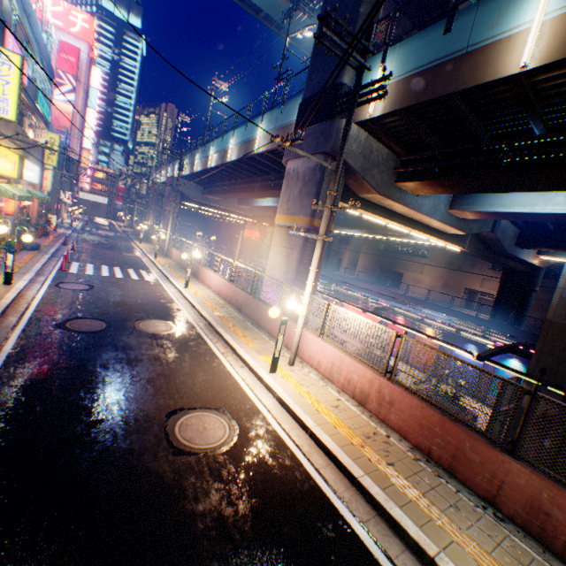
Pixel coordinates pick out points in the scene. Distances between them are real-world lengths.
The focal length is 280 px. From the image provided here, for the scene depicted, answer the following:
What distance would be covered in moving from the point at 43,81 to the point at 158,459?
1064 inches

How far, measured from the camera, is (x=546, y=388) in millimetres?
12719

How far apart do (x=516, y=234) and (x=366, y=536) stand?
27.5m

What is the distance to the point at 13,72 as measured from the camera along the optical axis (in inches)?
431

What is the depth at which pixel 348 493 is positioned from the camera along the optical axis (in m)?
4.87

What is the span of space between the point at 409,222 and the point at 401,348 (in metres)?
13.4

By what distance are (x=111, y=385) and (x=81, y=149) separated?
197 feet

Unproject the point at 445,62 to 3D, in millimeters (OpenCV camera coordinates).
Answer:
(5165, -7023, 9008)

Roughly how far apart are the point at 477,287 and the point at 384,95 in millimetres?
46666

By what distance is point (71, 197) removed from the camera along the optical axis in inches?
1807

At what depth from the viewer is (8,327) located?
784 centimetres

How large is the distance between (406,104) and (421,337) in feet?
82.5

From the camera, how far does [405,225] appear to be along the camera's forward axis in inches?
695

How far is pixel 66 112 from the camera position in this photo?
153 ft

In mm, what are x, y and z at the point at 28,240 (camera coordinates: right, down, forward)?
(-9391, -1552, 10453)

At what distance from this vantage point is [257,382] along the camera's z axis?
790cm

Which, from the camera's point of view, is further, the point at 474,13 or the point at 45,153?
the point at 45,153

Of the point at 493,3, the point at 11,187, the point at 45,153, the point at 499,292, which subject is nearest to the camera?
the point at 493,3

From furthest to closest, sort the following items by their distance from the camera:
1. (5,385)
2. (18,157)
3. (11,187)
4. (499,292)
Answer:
(499,292)
(18,157)
(11,187)
(5,385)

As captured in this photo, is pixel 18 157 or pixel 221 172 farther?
pixel 221 172

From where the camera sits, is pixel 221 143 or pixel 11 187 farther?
pixel 221 143

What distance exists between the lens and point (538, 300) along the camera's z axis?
126 ft

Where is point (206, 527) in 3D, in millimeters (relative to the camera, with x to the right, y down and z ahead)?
(-1030, 3291, 3809)
